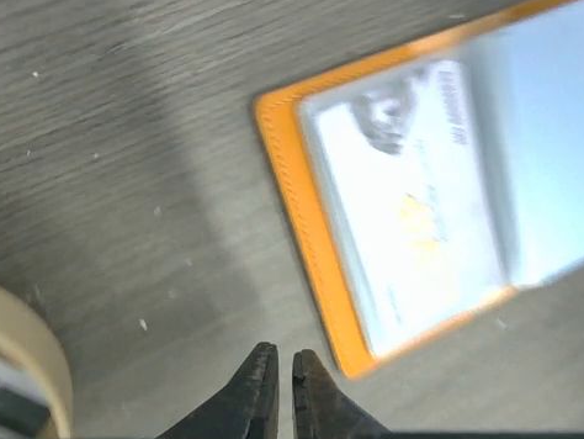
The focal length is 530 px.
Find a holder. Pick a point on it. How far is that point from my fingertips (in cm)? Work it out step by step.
Where the fingertips would meet: pixel (283, 358), depth ≈ 14.9 cm
Holder: pixel (473, 180), depth ≈ 18.9 cm
Ahead = object depth − fingertip depth = 18.9 − 14.9 = 4.0 cm
Right of the fingertips ≈ 6.7 cm
Down from the fingertips ≈ -5.8 cm
Distance = √(ahead² + right² + down²) = √(4.0² + 6.7² + (-5.8)²) = 9.7 cm
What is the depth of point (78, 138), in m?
0.151
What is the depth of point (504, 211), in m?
0.198
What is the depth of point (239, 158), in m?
0.167
